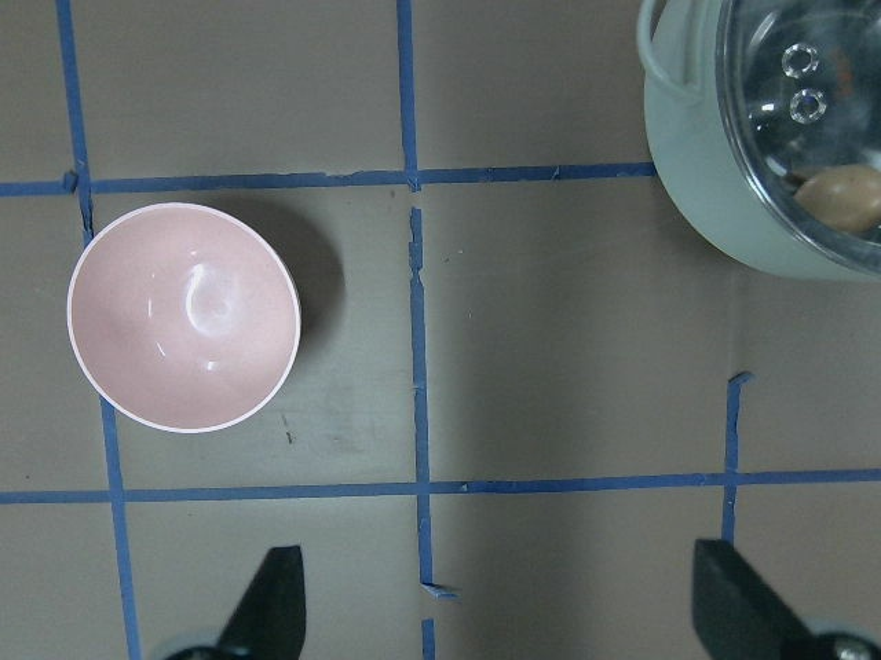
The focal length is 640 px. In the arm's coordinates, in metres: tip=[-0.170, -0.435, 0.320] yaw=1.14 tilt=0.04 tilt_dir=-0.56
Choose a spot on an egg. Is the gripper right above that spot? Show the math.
Egg: pixel (843, 195)
Spot straight below the gripper: (463, 346)
Gap right in the image: about 0.230 m
Gap up in the image: about 0.105 m
Image right, in the arm's axes = (cos(yaw), sin(yaw)) = (cos(1.14), sin(1.14)) = (0.418, 0.909)
Image up, in the arm's axes = (-sin(yaw), cos(yaw)) = (-0.909, 0.418)
Move = gap right * image right + gap up * image up = 0.230 * (0.418, 0.909) + 0.105 * (-0.909, 0.418) = (0.001, 0.253) m
New position = tip + move = (-0.170, -0.435) + (0.001, 0.253) = (-0.169, -0.182) m
Length of the move = sqrt(0.001^2 + 0.253^2) = 0.253 m
Lined up (within 0.02 m)? 0.253 >= 0.02, so no
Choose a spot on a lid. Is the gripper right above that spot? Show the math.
Lid: pixel (796, 61)
Spot straight below the gripper: (463, 346)
Gap right in the image: about 0.213 m
Gap up in the image: about 0.192 m
Image right, in the arm's axes = (cos(yaw), sin(yaw)) = (cos(1.14), sin(1.14)) = (0.418, 0.909)
Image up, in the arm's axes = (-sin(yaw), cos(yaw)) = (-0.909, 0.418)
Move = gap right * image right + gap up * image up = 0.213 * (0.418, 0.909) + 0.192 * (-0.909, 0.418) = (-0.085, 0.274) m
New position = tip + move = (-0.170, -0.435) + (-0.085, 0.274) = (-0.255, -0.161) m
Length of the move = sqrt((-0.085)^2 + 0.274^2) = 0.287 m
Lined up (within 0.02 m)? 0.287 >= 0.02, so no
